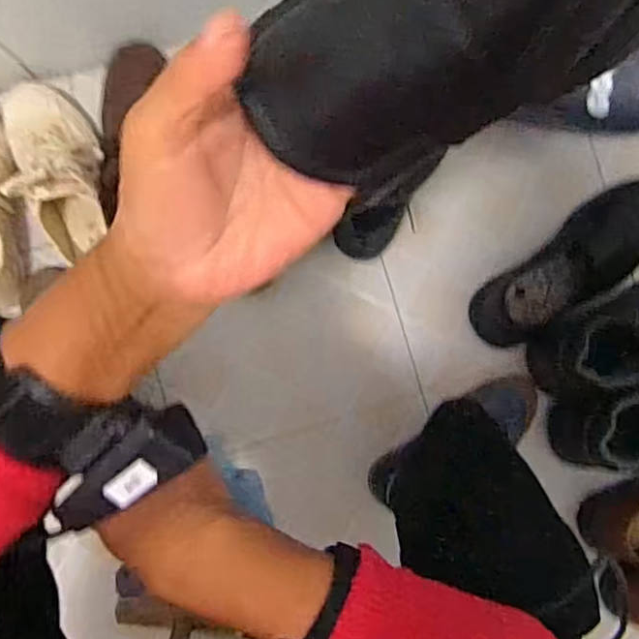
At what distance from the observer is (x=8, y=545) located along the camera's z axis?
31.4 cm

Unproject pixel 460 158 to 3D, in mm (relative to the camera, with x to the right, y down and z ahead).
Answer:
(172, -196, 780)

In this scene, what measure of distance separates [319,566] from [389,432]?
0.504 metres

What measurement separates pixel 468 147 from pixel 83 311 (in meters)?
0.600

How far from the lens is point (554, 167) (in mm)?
793

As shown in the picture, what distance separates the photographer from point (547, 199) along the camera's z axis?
0.801 metres

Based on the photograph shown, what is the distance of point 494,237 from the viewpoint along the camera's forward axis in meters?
0.795

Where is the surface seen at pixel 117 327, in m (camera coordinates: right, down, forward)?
(-0.082, 0.004, 0.282)

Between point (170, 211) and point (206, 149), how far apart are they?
27mm

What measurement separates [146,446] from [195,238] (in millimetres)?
97

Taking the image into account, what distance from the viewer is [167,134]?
0.780 ft

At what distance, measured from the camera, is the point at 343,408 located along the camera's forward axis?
0.823 meters

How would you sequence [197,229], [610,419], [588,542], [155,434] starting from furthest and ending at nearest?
[588,542] → [610,419] → [155,434] → [197,229]

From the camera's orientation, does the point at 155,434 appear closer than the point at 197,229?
No

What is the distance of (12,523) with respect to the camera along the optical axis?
0.309 metres

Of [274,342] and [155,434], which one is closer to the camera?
[155,434]

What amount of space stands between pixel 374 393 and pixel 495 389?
0.497ft

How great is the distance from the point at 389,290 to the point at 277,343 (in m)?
0.155

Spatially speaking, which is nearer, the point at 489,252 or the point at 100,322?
the point at 100,322

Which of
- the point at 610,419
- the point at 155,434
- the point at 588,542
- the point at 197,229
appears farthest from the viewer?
the point at 588,542

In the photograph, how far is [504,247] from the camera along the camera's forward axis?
0.799 meters

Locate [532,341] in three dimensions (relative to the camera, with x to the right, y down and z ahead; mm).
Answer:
(261, 26, 769)

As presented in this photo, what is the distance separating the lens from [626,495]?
74.6 centimetres
